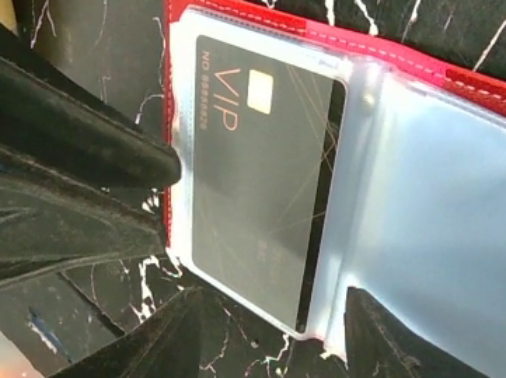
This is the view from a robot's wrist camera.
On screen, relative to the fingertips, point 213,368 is lower.
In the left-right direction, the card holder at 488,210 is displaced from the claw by 49 mm right.
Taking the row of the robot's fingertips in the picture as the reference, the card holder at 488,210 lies above it.
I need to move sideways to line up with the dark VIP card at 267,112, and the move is 2 mm left.
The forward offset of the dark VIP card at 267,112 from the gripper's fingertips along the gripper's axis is 44 mm.
